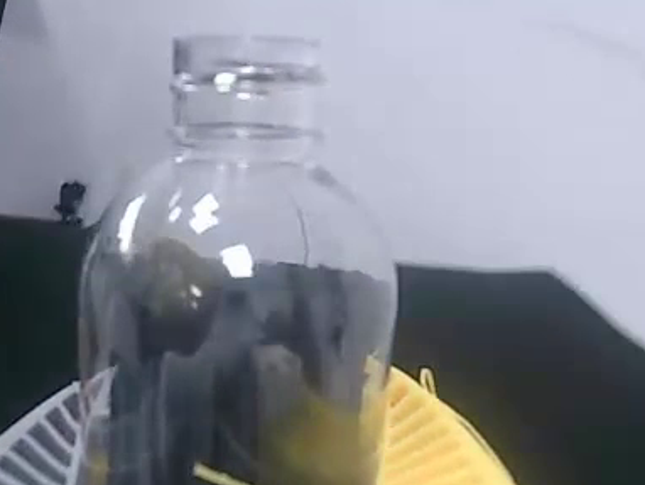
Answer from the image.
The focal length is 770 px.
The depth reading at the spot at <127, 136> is 159.4 centimeters.
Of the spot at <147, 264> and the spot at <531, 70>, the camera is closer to the spot at <147, 264>.
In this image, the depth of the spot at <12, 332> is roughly 36.9 centimeters.
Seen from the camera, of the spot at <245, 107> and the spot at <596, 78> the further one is the spot at <596, 78>.
